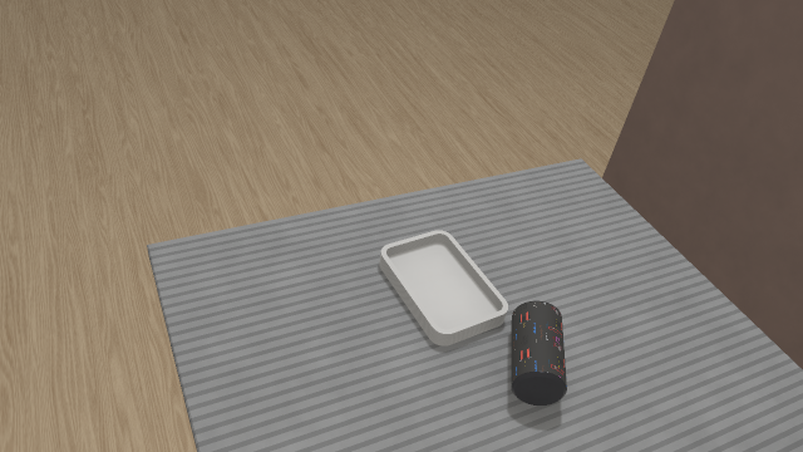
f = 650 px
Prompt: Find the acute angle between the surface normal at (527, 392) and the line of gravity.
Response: 90 deg

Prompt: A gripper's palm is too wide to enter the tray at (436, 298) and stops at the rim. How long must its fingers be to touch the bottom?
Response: 0.7 inches

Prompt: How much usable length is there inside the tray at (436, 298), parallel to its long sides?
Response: 6.5 inches

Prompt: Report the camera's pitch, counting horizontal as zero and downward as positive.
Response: 41 deg

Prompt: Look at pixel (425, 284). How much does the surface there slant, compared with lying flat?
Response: 0 deg

